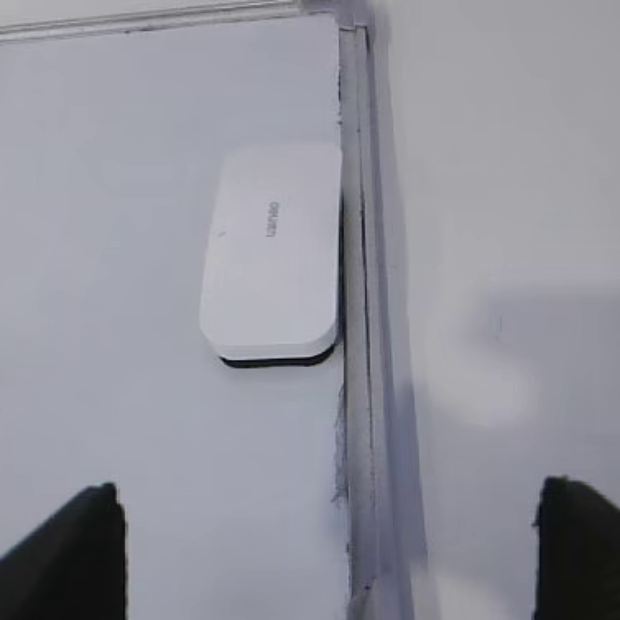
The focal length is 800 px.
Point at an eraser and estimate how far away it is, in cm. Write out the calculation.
Position in the image: (275, 273)
Opposite edges: (205, 251), (337, 254)
Size in the image = √((337 − 205)² + (254 − 251)²) = 132 px
Actual size ≈ 6.4 cm
Depth = focal length × actual size ÷ size in the image = 800 × 6.4 ÷ 132 = 38.8 cm
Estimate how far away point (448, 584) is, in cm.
29.6
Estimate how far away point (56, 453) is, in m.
0.344
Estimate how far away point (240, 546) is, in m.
0.309
